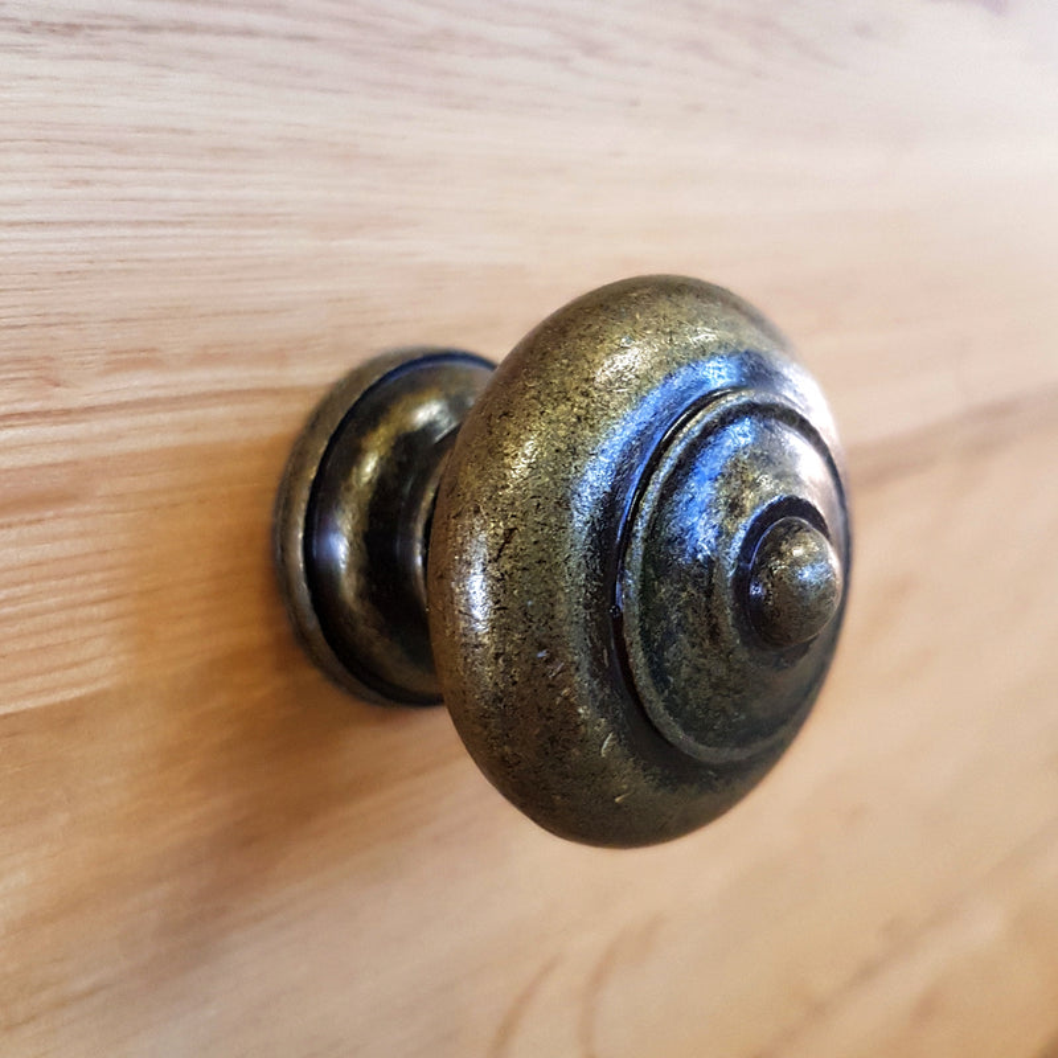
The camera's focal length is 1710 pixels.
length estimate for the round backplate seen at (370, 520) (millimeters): 24
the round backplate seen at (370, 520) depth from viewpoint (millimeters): 121
